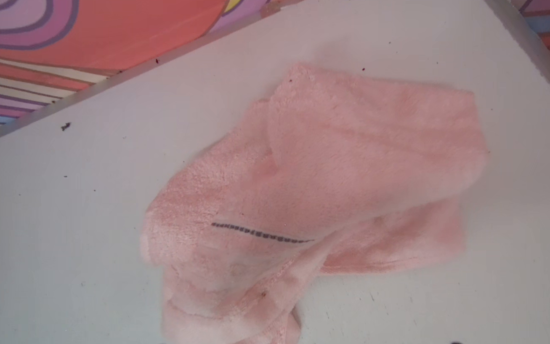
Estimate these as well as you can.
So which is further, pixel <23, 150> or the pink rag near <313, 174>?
pixel <23, 150>
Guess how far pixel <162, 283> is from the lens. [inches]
approximately 8.6 inches
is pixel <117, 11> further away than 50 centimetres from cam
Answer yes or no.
no
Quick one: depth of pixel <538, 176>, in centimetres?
approximately 18.8 centimetres
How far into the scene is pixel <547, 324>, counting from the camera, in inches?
approximately 6.1 inches
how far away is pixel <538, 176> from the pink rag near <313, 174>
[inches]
approximately 7.2 inches
